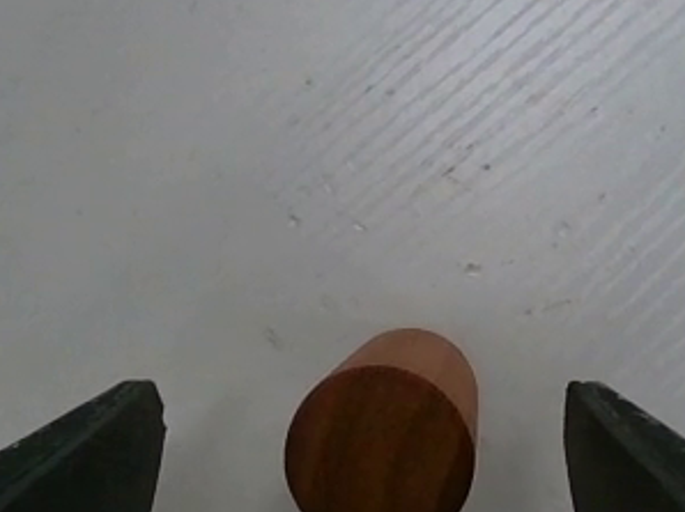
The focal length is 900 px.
What's the distance to pixel (24, 239) from the camera position (m)? Roughly 0.202 metres.
Where along the depth axis is pixel (451, 219), counting from the camera (m)? Roughly 0.187 metres from the viewpoint.
Measure pixel (355, 315) to pixel (242, 56), straight line. [m] Roughly 0.060 metres in a straight line.
At what distance from the camera does pixel (242, 56) appear (m)? 0.193 metres, roughly.
Find the depth of pixel (150, 299). [m] The depth is 0.198 metres.
What's the camera's distance to pixel (355, 315) (m)? The depth is 0.191 metres.
